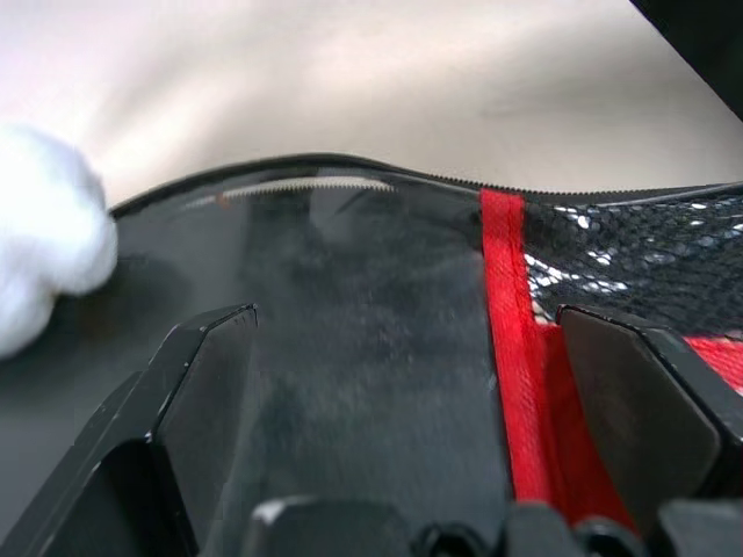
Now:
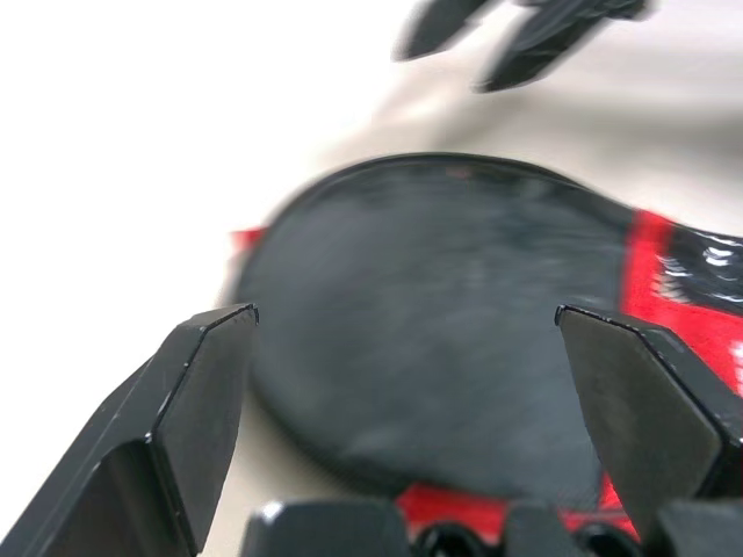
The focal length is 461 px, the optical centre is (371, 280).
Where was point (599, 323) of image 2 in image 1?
on the gripper
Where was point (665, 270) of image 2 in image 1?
[525, 291]
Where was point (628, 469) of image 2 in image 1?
on the gripper
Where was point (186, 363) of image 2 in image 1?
on the gripper
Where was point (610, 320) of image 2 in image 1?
on the gripper
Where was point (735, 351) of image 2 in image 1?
hidden
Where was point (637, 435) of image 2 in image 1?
on the gripper
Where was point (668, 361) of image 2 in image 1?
on the gripper
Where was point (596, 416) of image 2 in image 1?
on the gripper
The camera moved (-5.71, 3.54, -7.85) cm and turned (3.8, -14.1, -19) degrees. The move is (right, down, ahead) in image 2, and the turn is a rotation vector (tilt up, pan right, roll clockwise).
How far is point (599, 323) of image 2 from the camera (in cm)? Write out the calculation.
Match in image 1: it moves with the camera, so can't triangulate
Depth ≈ 8.8 cm
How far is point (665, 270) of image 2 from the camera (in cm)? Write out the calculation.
Match in image 1: (525, 291)
Lens distortion: small
Without the rotation = (525, 291) rotated by (-3.8, 14.1, 19) degrees = (645, 401)
Shift in y = 401 − 270 = 131 px
Pixels from centre = 401 − 280 = 121 px
Depth = (focal length × move down − pixels from centre × move ahead) ÷ shift = (461 × 3.54 − 121 × (-7.85)) ÷ 131 = (1631.94 − (-949.85)) ÷ 131 = 2581.79 ÷ 131 = 19.7 cm
